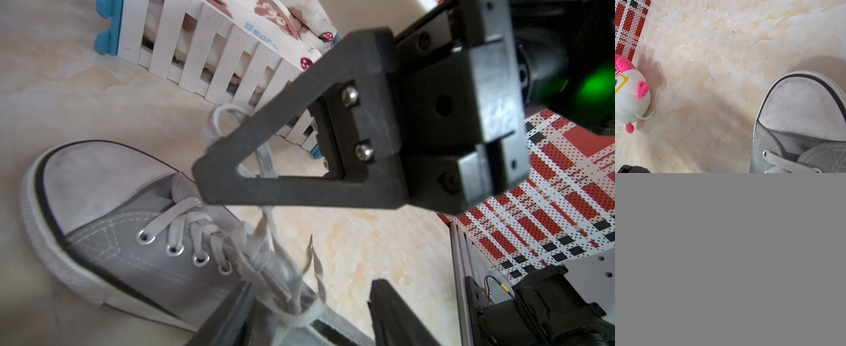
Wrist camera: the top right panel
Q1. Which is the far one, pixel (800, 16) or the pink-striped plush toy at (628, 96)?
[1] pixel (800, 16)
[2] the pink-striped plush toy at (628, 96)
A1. [2] the pink-striped plush toy at (628, 96)

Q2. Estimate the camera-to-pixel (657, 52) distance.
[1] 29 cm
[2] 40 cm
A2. [2] 40 cm

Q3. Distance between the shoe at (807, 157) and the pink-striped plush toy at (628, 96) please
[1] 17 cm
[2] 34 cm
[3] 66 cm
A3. [2] 34 cm

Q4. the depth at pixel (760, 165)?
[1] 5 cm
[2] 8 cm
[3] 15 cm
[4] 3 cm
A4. [3] 15 cm

